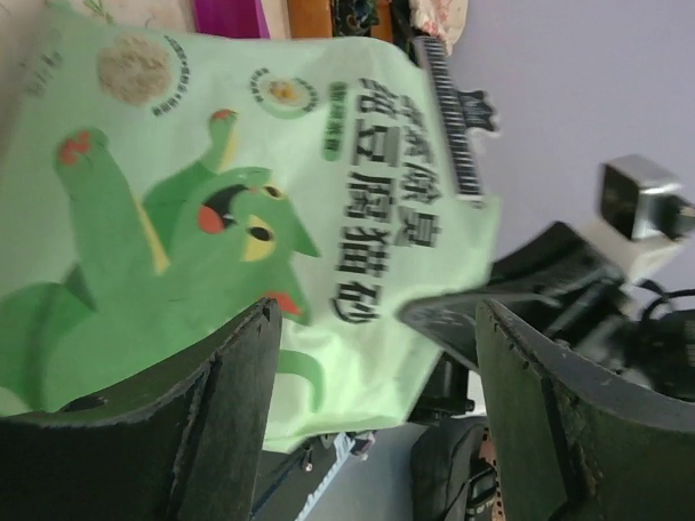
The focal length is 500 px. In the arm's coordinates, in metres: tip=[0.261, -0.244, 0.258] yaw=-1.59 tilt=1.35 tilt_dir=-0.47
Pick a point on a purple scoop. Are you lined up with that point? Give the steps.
Purple scoop: pixel (225, 0)
Where the gripper would land, going straight down: (35, 322)
Error right in the picture: about 0.126 m
Error up in the picture: about 0.270 m
Picture right, in the arm's axes = (cos(yaw), sin(yaw)) = (cos(-1.59), sin(-1.59)) = (-0.019, -1.000)
Picture up, in the arm's axes = (-sin(yaw), cos(yaw)) = (1.000, -0.019)
Move = error right * picture right + error up * picture up = 0.126 * (-0.019, -1.000) + 0.270 * (1.000, -0.019) = (0.268, -0.131) m
New position = tip + move = (0.261, -0.244) + (0.268, -0.131) = (0.529, -0.375) m
Length of the move = sqrt(0.268^2 + (-0.131)^2) = 0.298 m
Lined up (within 0.02 m)? 0.298 >= 0.02, so no
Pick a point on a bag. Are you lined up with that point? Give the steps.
Bag: pixel (229, 173)
Where the gripper would land, going straight down: (35, 322)
Error right in the picture: about 0.046 m
Error up in the picture: about 0.077 m
Picture right, in the arm's axes = (cos(yaw), sin(yaw)) = (cos(-1.59), sin(-1.59)) = (-0.019, -1.000)
Picture up, in the arm's axes = (-sin(yaw), cos(yaw)) = (1.000, -0.019)
Move = error right * picture right + error up * picture up = 0.046 * (-0.019, -1.000) + 0.077 * (1.000, -0.019) = (0.076, -0.047) m
New position = tip + move = (0.261, -0.244) + (0.076, -0.047) = (0.337, -0.291) m
Length of the move = sqrt(0.076^2 + (-0.047)^2) = 0.089 m
Lined up (within 0.02 m)? 0.089 >= 0.02, so no
